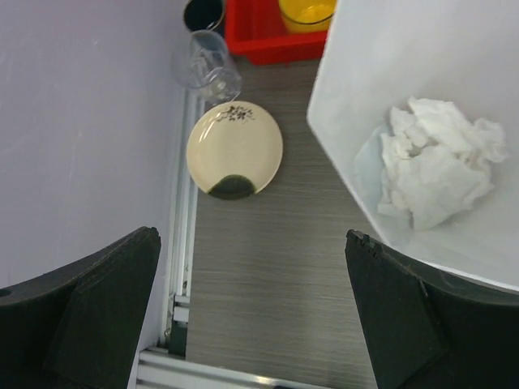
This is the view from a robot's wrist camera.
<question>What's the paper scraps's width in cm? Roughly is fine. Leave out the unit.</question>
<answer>15</answer>
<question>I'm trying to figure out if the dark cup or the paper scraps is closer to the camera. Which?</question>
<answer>paper scraps</answer>
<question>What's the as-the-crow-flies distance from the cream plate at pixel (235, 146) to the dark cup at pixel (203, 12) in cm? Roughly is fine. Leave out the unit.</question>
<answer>20</answer>
